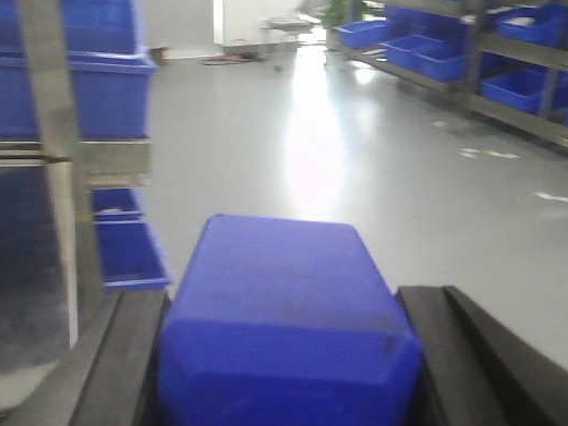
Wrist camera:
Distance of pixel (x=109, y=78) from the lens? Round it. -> Roughly 94 centimeters.
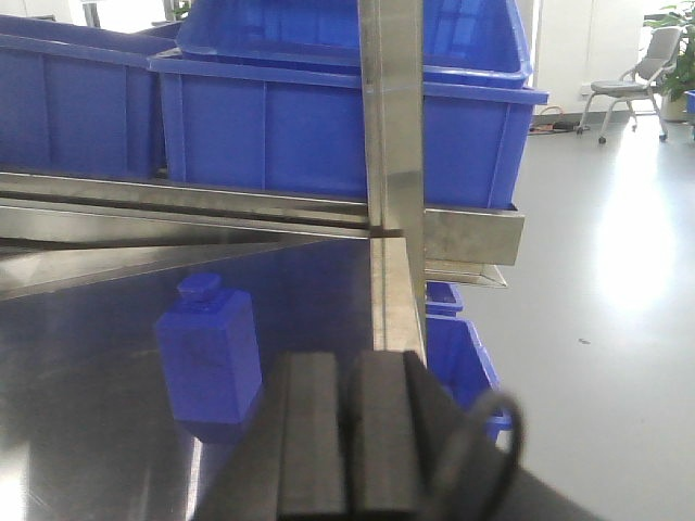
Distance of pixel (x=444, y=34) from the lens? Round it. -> Roughly 89 centimeters.
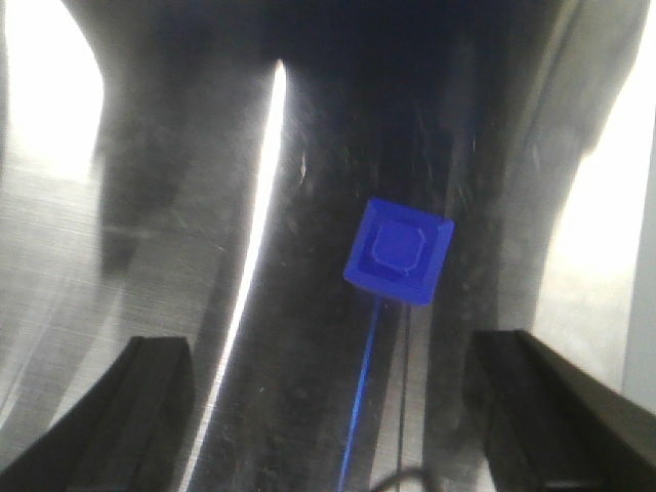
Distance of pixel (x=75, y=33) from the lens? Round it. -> Roughly 39 centimeters.
